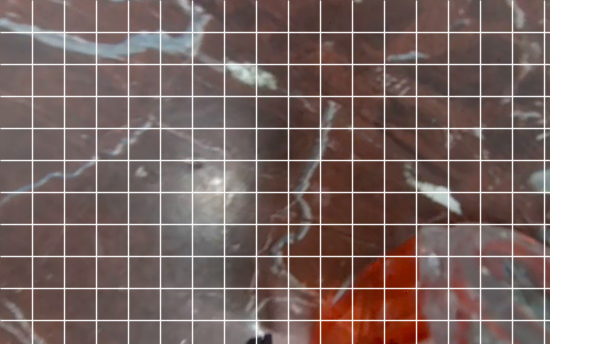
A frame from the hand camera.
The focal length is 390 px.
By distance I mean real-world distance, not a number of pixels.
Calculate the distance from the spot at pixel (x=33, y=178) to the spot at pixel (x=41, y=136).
0.4 inches.

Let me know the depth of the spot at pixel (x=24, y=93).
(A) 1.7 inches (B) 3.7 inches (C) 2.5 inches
B

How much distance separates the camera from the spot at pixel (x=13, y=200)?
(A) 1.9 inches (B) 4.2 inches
B

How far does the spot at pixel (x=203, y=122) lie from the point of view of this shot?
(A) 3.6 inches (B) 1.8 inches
A

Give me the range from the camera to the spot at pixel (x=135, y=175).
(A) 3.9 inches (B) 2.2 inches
A

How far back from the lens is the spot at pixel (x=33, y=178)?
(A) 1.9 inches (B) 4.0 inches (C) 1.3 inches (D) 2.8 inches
B

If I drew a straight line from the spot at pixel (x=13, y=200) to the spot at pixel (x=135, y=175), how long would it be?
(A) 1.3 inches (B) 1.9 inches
A

